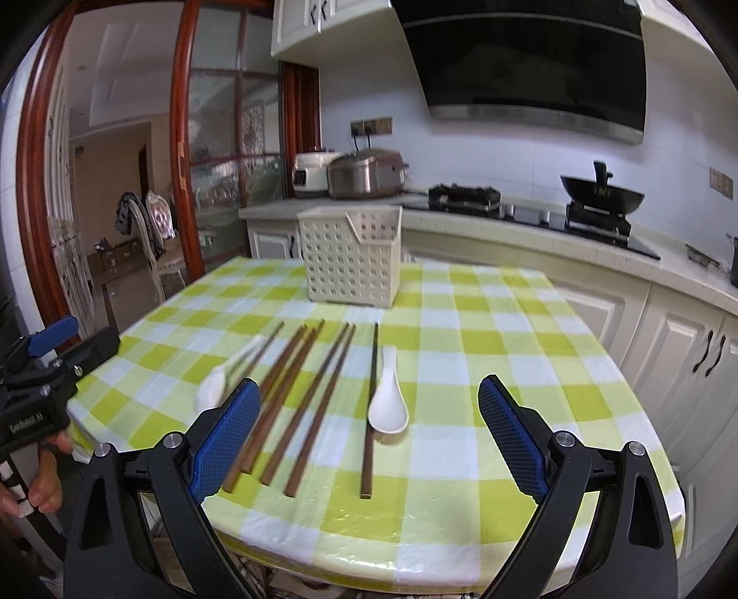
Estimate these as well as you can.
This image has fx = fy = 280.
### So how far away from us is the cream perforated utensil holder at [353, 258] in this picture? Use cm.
41.8 centimeters

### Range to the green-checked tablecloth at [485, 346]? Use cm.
34.5 centimeters

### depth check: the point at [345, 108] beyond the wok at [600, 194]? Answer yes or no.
yes

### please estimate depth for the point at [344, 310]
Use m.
0.446 meters

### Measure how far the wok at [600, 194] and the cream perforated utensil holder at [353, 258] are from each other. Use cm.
69.8 centimeters

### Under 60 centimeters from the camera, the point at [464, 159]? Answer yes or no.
no

